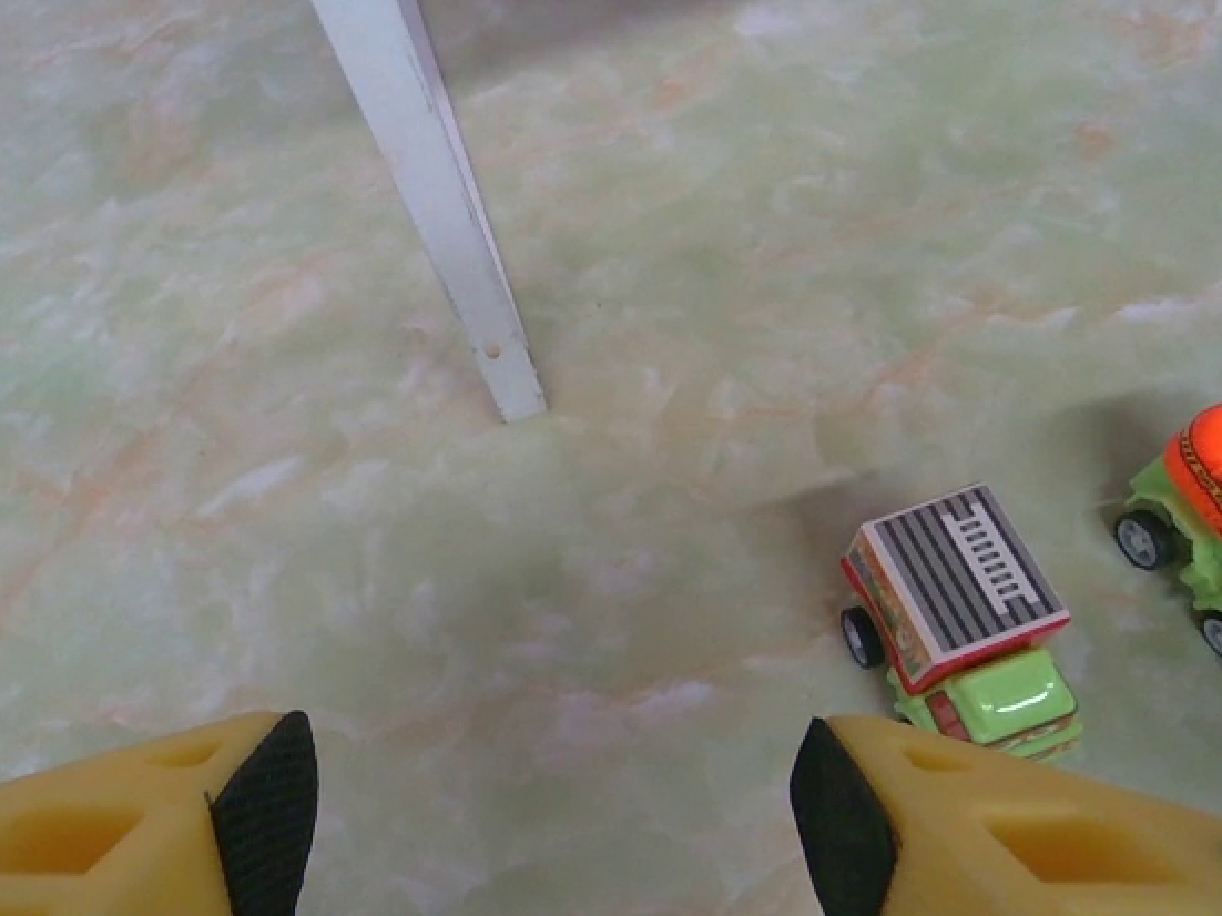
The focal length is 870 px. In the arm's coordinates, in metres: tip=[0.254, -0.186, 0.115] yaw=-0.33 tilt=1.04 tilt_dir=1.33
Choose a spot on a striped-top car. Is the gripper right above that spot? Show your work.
Striped-top car: at (959, 611)
Spot straight below the gripper: (626, 816)
Gap right in the picture ≈ 0.063 m
Gap up in the picture ≈ 0.029 m
Picture right, in the arm's axes = (cos(yaw), sin(yaw)) = (cos(-0.33), sin(-0.33)) = (0.946, -0.324)
Picture up, in the arm's axes = (-sin(yaw), cos(yaw)) = (0.324, 0.946)
Move = gap right × picture right + gap up × picture up = 0.063 × (0.946, -0.324) + 0.029 × (0.324, 0.946) = (0.069, 0.007) m
Target = tip + move = (0.254, -0.186) + (0.069, 0.007) = (0.323, -0.179) m
Distance to move = √(0.069² + 0.007²) = 0.069 m
Lined up (within 0.02 m)? 0.069 ≥ 0.02, so no
